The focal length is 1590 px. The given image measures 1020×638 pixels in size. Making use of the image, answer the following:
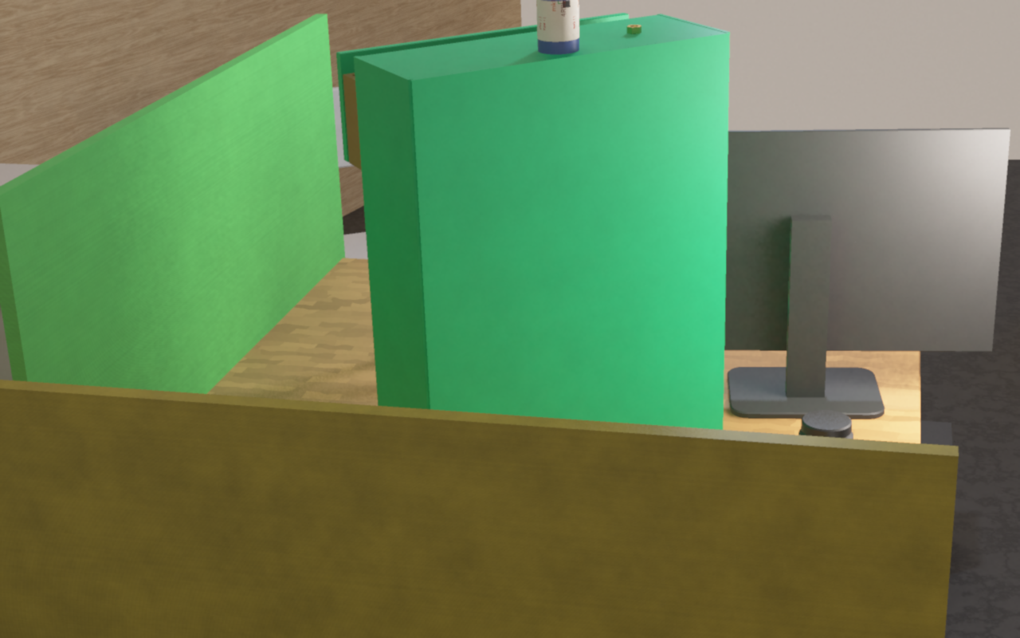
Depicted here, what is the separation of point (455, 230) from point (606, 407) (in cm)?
33.6

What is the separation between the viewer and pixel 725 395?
235.2 centimetres

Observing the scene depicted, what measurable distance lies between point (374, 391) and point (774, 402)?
0.599 meters

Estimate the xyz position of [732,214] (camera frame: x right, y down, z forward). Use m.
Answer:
(0.316, -0.147, 2.250)

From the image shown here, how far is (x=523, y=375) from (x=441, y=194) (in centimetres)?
26.3

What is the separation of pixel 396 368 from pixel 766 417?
608 mm

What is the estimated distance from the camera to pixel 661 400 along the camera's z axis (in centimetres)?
204.7

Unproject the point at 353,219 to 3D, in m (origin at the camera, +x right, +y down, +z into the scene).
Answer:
(-0.571, -0.362, 5.788)

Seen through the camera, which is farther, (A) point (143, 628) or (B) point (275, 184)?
(B) point (275, 184)

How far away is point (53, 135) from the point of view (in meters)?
4.418

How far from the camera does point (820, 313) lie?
7.429 feet

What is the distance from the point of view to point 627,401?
6.630 feet

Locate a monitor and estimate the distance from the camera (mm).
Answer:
(857, 256), 2256 mm

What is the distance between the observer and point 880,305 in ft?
7.477

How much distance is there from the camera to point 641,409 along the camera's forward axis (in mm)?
2036

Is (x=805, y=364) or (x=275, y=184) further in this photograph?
(x=275, y=184)

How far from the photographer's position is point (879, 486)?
1.395m

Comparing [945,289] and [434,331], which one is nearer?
[434,331]
